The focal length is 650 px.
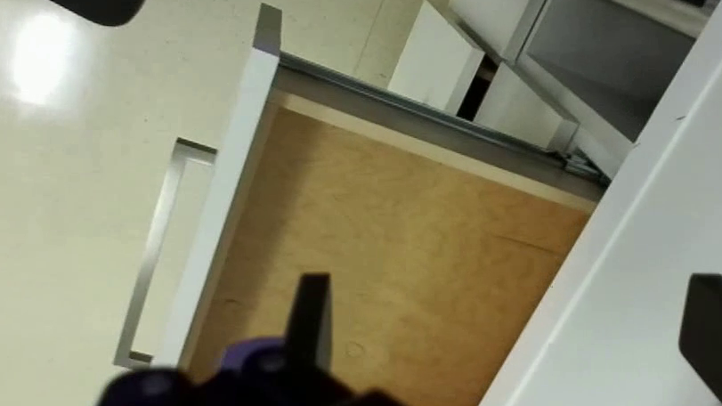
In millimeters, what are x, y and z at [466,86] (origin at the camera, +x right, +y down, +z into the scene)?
(143, -156, 881)

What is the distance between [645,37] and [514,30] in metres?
0.168

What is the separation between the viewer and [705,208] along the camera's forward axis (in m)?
0.477

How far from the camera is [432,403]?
30.97 inches

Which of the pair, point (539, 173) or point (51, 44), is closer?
point (539, 173)

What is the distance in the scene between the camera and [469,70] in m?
0.866

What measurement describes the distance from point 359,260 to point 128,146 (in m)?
0.749

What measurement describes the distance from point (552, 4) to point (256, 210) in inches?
18.22

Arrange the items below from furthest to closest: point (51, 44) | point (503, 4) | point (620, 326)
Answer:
point (51, 44)
point (503, 4)
point (620, 326)

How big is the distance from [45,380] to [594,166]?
4.417ft

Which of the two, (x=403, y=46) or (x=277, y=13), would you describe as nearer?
(x=277, y=13)

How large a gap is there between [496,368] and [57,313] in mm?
1035

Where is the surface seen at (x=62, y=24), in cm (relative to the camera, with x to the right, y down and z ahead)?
(-50.8, -30.4, 114.3)

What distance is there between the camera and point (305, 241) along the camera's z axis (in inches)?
25.96

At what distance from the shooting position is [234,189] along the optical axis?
0.493m

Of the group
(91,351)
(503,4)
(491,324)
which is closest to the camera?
(491,324)

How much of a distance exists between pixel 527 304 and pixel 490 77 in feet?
1.059

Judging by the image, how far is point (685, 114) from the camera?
447mm

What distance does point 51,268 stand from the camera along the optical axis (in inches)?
53.38

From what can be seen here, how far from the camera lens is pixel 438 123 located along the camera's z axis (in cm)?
59.8

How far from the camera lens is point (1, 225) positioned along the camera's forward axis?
4.261 ft

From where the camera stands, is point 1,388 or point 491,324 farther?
point 1,388

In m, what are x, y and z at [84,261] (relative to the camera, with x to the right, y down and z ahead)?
(-0.569, 0.121, 1.360)
